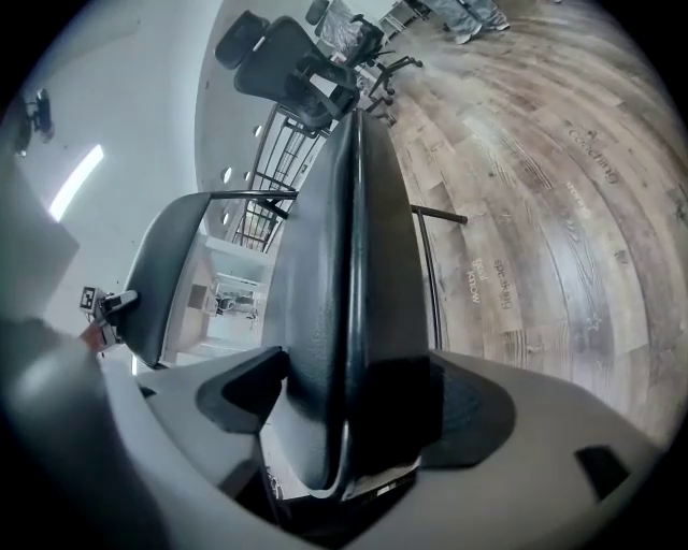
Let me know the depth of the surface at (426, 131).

Approximately 24.3 in.

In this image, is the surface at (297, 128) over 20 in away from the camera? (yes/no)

Yes.

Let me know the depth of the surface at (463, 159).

Approximately 17.4 in.

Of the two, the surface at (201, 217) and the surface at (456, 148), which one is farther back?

The surface at (456, 148).

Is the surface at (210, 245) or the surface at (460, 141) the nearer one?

The surface at (460, 141).

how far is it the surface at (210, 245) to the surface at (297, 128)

Approximately 43.5 in.

